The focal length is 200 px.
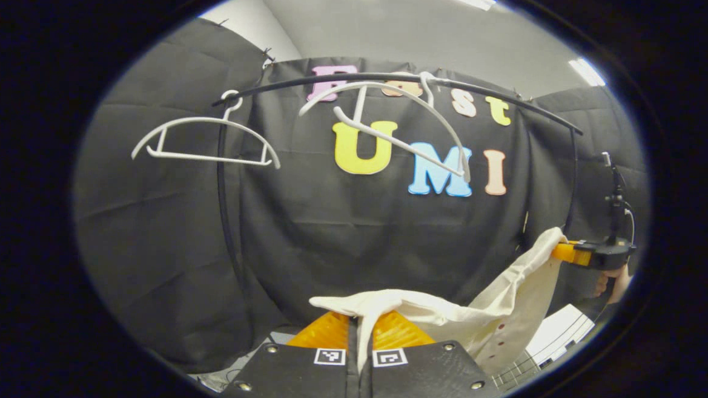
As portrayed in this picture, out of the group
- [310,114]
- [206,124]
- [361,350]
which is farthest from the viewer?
[310,114]

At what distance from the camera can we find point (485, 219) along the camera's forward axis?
754 mm

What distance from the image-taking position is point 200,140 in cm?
65.1

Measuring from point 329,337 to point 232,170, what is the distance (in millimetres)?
1030

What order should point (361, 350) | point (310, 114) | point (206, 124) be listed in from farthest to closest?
point (310, 114)
point (206, 124)
point (361, 350)

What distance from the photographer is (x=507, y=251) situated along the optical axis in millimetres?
705

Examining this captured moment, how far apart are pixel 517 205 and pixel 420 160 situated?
56.5 centimetres

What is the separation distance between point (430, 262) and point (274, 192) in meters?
0.875

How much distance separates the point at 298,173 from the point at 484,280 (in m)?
1.141

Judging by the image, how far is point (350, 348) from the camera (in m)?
0.074

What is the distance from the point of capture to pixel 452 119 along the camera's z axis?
81.5cm

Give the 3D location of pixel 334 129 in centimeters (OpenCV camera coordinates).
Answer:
(-10.0, -40.2, 92.7)

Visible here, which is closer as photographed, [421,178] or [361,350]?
[361,350]

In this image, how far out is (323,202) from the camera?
3.018ft

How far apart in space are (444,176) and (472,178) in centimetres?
14.4

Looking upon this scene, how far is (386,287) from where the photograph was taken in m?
0.833

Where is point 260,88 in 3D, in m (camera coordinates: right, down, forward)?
(-0.205, -0.276, 0.321)

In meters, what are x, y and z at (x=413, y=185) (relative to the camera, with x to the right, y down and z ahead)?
(0.269, -0.069, 0.849)

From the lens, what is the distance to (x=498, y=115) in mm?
723

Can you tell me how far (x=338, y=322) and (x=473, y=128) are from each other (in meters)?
1.040

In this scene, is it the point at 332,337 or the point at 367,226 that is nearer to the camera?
the point at 332,337

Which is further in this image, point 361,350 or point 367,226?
point 367,226

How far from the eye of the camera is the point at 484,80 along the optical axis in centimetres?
72.9
